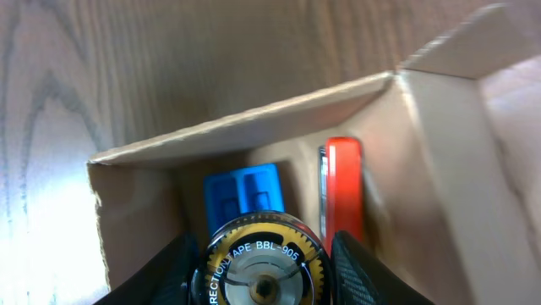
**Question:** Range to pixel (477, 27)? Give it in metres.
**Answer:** 0.103m

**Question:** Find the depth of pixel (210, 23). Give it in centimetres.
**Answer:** 22.2cm

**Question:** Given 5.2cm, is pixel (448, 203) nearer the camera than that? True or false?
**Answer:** false

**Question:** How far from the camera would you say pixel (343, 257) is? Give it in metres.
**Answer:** 0.080m

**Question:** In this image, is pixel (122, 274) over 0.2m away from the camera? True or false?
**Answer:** false

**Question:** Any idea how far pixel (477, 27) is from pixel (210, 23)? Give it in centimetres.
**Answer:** 18.3cm

